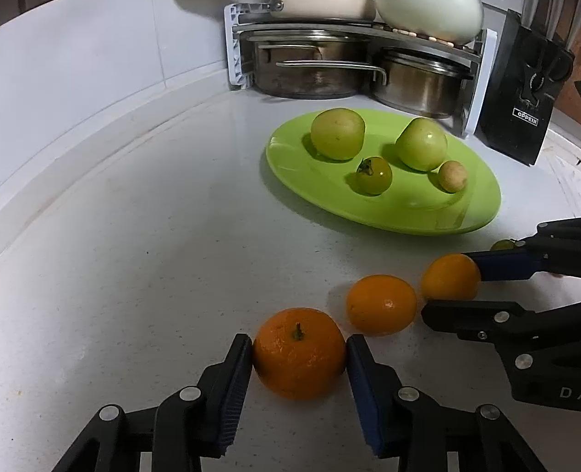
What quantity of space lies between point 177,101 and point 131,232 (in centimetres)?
27.3

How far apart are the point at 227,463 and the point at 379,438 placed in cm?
7.6

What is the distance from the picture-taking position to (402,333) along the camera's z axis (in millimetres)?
134

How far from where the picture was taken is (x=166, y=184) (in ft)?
0.797

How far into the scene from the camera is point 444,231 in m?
0.163

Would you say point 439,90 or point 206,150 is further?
point 439,90

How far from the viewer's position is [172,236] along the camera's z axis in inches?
7.57

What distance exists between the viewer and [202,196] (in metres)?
0.225

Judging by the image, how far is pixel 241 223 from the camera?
198 millimetres

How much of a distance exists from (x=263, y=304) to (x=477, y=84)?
35.3cm

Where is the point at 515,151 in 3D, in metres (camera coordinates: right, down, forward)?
(0.314, -0.132, 0.293)

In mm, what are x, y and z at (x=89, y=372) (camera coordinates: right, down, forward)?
(-117, 74, 117)

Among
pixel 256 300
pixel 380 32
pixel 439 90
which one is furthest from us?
pixel 439 90

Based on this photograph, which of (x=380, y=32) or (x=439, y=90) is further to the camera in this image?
(x=439, y=90)

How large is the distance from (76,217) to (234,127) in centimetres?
20.9

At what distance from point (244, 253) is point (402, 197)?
0.420 feet

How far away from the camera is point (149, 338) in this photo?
135 millimetres

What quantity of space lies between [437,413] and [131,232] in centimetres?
22.3

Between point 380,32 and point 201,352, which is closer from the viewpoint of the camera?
point 201,352

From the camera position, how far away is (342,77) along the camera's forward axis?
1.246ft

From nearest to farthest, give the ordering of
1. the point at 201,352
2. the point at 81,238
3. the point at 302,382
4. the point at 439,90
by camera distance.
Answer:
the point at 302,382 → the point at 201,352 → the point at 81,238 → the point at 439,90

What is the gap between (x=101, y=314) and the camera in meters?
0.145

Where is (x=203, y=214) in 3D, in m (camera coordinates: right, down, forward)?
(-0.067, -0.018, 0.208)
